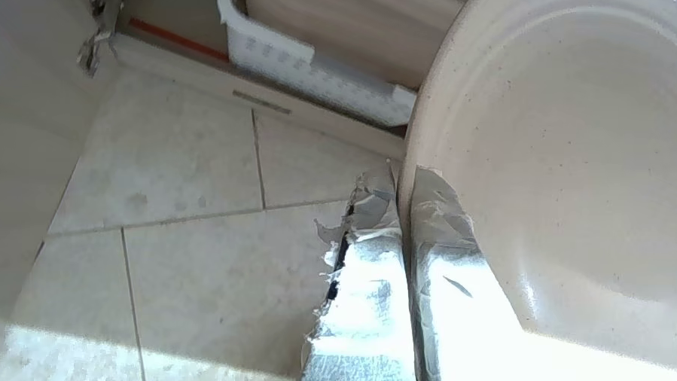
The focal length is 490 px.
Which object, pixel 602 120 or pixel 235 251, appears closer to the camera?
pixel 602 120

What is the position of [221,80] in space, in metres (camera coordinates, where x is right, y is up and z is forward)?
(-0.130, 0.123, 0.557)

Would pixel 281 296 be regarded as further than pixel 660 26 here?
Yes

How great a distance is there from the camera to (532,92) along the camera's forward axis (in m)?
0.149

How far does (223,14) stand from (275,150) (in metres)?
0.292

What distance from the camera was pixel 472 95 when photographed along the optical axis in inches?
5.54

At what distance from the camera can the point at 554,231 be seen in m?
0.150

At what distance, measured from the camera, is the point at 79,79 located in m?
0.462

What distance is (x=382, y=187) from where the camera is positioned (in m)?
0.113

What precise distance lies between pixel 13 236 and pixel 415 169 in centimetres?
46.3

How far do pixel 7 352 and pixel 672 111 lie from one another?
0.697 meters

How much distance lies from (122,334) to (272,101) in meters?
0.350

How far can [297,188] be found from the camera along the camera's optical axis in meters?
0.686

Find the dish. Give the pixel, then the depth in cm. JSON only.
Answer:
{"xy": [630, 162], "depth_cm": 15.6}

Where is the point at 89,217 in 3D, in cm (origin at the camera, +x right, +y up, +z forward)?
(-30.7, -3.4, 61.3)

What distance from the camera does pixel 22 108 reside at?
36.5 centimetres

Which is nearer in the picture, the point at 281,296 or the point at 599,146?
the point at 599,146

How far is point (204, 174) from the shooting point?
2.141 feet
